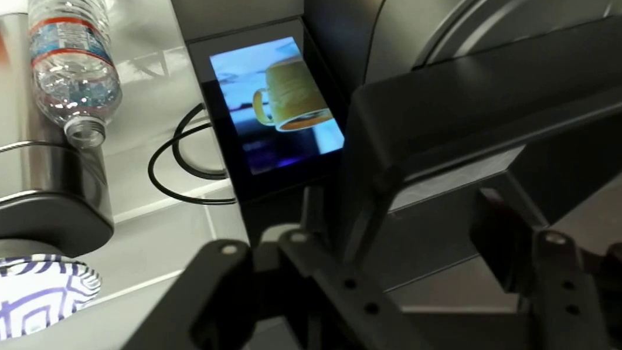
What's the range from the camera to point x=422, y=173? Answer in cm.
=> Around 14.5 cm.
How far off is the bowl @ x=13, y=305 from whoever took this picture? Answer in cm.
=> Around 37.8 cm.
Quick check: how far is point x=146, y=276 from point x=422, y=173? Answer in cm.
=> Around 55.5 cm.
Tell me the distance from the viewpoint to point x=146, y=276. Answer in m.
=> Around 0.610 m.
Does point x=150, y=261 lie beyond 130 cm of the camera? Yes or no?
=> No.
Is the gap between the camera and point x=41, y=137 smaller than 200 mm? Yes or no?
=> No.
